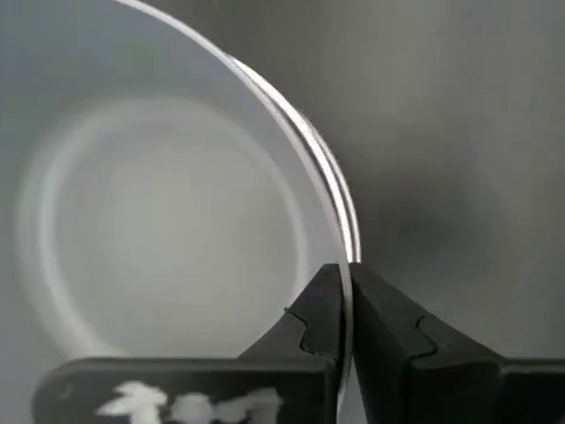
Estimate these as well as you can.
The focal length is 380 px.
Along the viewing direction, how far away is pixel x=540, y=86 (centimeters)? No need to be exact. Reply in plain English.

The distance from the camera to pixel x=540, y=86 is 17 cm.

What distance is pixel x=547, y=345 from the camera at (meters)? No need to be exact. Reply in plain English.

Pixel x=547, y=345 lies at roughly 0.18 m from the camera.

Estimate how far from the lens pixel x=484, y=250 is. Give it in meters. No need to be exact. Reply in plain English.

Pixel x=484, y=250 lies at roughly 0.18 m from the camera.

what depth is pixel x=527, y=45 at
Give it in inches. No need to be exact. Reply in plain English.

In this image, the depth of pixel x=527, y=45 is roughly 7 in.

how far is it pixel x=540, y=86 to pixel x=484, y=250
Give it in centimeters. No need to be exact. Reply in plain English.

The distance separating pixel x=540, y=86 and pixel x=484, y=250 is roughly 8 cm.

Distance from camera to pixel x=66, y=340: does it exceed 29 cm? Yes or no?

no

